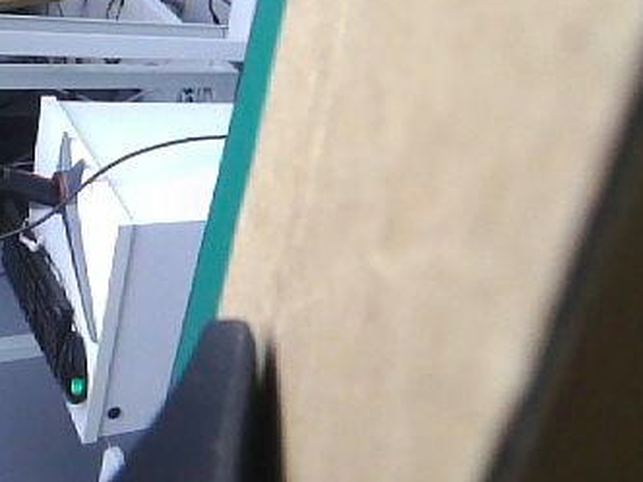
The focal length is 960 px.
<question>I'd like the distance from the camera to point (132, 469).</question>
<answer>Roughly 8 cm</answer>
<question>What's the camera's distance to point (126, 275)?</question>
<answer>Roughly 150 cm</answer>
<question>camera to point (95, 196) distance pls</question>
<answer>Roughly 154 cm</answer>
<question>In terms of depth, which comes first from the camera: point (115, 51) or point (18, 0)?</question>
<answer>Point (115, 51)</answer>
<question>Work out how far point (126, 175) is from the camera's viewpoint.</question>
<answer>Roughly 155 cm</answer>
